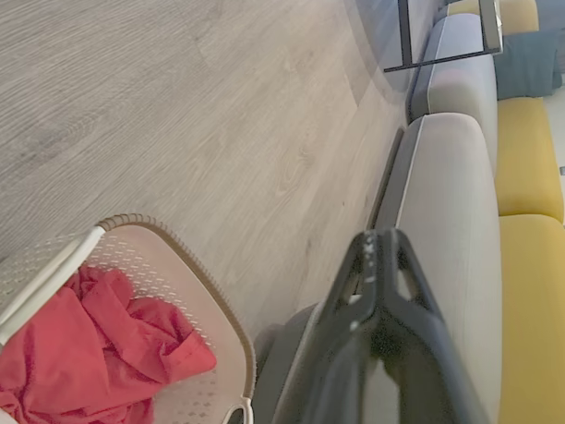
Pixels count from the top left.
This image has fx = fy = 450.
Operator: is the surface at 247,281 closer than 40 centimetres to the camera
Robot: No
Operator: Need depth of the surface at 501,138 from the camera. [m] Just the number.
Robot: 2.570
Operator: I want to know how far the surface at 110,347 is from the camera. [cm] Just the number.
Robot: 53.9
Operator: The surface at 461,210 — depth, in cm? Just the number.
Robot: 130.1
